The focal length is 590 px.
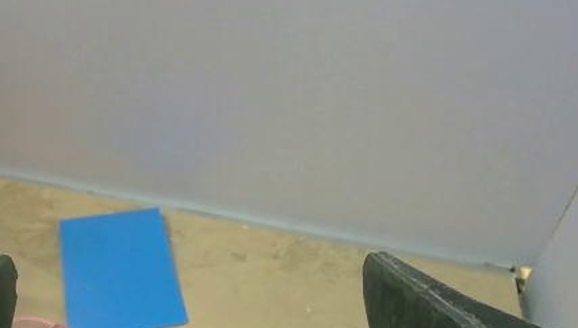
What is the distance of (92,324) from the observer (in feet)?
2.443

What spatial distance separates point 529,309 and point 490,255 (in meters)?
0.094

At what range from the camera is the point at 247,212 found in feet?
3.162

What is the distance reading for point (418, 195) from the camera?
2.943 ft

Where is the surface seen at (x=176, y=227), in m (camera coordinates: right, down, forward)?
(-0.180, 0.100, 0.920)

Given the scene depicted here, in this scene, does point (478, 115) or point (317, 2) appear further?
point (478, 115)

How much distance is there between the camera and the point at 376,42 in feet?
2.549

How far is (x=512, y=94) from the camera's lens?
792mm

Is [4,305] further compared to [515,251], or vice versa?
[515,251]

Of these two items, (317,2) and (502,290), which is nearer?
(317,2)

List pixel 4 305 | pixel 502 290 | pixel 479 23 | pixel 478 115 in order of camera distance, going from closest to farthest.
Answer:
pixel 4 305
pixel 479 23
pixel 478 115
pixel 502 290

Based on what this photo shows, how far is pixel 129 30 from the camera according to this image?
810 mm

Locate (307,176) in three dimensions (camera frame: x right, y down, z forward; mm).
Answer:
(25, 21, 906)

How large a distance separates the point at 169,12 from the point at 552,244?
628mm

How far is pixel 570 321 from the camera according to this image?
80.0 centimetres

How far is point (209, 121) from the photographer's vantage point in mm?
876

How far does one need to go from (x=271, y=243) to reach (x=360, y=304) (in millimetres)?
166

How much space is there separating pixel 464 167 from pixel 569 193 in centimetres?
14.0

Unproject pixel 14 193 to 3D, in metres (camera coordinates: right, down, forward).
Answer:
(-0.468, 0.048, 0.943)

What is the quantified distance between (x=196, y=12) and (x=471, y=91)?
368mm

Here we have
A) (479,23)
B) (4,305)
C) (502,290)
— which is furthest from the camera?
(502,290)

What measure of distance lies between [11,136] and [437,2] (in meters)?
0.691

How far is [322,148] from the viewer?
2.872 feet
